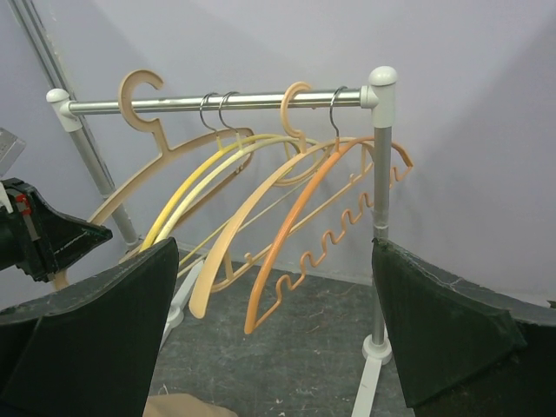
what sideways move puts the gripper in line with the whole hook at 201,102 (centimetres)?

left: 9.4 cm

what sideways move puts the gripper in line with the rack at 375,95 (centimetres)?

right: 10.9 cm

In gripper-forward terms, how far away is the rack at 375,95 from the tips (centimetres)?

about 24.5 cm

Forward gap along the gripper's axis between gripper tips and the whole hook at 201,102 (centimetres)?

about 30.0 cm

